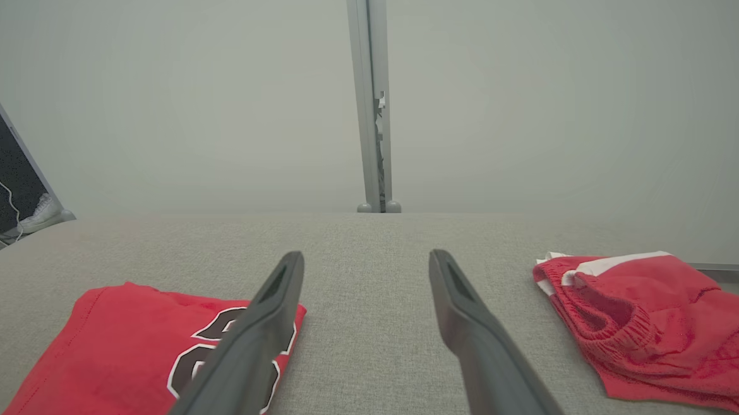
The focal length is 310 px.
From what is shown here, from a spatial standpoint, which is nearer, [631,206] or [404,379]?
[404,379]

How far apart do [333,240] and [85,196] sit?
980 mm

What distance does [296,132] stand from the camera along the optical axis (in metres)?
0.759

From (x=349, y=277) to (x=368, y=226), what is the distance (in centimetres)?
12.5

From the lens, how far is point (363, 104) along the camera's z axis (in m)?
0.714

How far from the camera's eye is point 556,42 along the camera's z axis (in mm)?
610

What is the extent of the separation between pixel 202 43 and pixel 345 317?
706 mm

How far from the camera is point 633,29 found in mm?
581

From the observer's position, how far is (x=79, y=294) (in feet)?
1.150

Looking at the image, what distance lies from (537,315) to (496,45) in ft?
1.794

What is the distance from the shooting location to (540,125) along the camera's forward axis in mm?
680

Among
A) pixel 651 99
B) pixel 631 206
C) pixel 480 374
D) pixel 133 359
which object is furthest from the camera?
pixel 631 206

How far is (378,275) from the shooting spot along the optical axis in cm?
34.6

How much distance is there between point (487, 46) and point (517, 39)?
0.056 meters

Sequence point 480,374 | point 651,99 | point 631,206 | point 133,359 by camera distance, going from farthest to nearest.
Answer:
point 631,206
point 651,99
point 133,359
point 480,374

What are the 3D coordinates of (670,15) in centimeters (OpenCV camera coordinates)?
(54.2, -34.7, 56.2)

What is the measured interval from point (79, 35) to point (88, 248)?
0.579 metres

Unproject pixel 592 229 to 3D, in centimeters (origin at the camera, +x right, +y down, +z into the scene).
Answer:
(30.6, 3.1, 42.5)

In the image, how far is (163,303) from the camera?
271 millimetres

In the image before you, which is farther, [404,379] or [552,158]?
[552,158]

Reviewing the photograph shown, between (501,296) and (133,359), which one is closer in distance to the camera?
(133,359)

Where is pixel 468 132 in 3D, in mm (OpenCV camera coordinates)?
(219, -168, 710)

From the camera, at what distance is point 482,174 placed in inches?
29.48
